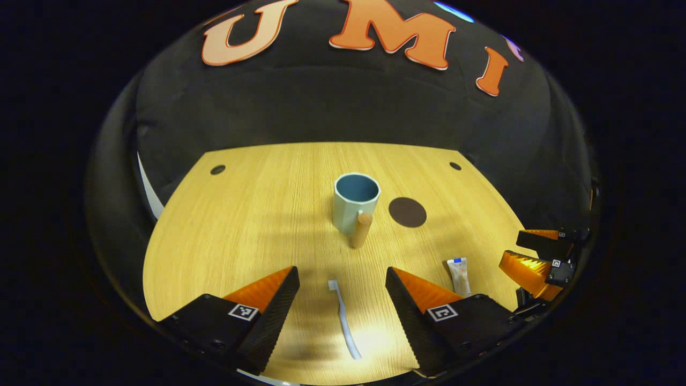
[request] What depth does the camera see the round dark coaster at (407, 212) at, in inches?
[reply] 13.4 in
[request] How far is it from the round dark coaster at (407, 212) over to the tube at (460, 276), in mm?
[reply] 188 mm
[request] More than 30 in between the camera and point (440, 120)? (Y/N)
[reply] N
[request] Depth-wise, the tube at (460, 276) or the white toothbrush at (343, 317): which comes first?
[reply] the white toothbrush
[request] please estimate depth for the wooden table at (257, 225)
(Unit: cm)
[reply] 29.1 cm
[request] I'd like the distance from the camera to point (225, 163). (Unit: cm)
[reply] 44.4 cm
